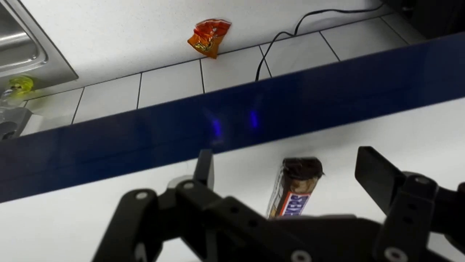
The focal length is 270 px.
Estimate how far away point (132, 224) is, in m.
0.090
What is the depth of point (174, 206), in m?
0.111
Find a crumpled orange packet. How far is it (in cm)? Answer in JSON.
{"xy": [210, 38], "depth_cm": 80.0}
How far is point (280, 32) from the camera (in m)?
0.855
